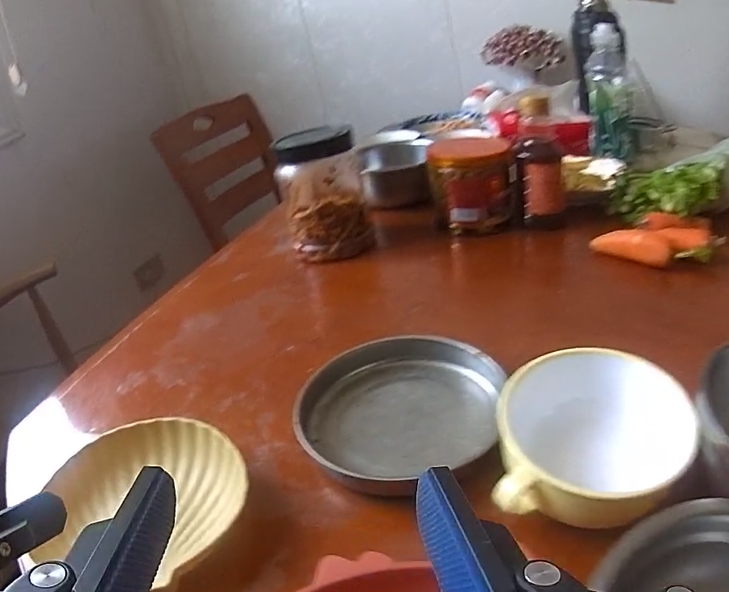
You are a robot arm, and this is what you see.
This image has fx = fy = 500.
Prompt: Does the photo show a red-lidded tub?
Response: yep

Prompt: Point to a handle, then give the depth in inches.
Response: (516, 491), 8.5 inches

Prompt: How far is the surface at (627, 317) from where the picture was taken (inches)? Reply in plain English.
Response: The distance from the camera to the surface at (627, 317) comes out to 15.1 inches.

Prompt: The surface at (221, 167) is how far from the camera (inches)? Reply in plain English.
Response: The camera depth at the surface at (221, 167) is 50.2 inches.

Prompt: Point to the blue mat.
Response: This photo doesn't show any blue mat.

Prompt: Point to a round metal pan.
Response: (403, 412)

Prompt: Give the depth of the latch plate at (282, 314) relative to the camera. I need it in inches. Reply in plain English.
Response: This photo doesn't show any latch plate.

